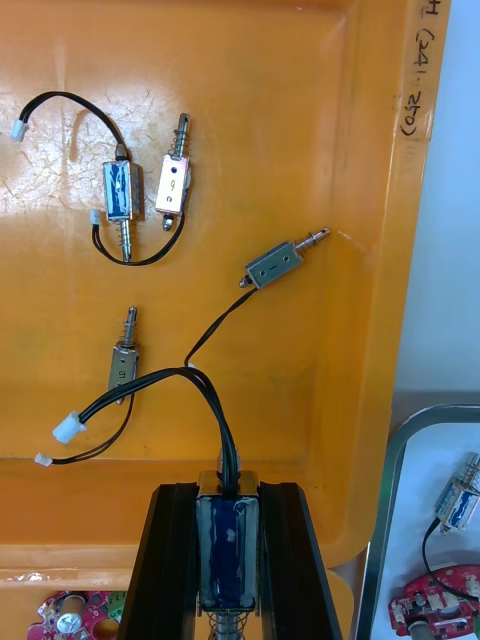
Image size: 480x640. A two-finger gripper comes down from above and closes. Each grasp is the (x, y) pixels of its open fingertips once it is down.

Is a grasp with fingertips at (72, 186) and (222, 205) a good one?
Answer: Yes

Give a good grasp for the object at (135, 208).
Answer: [[86, 177], [208, 201]]

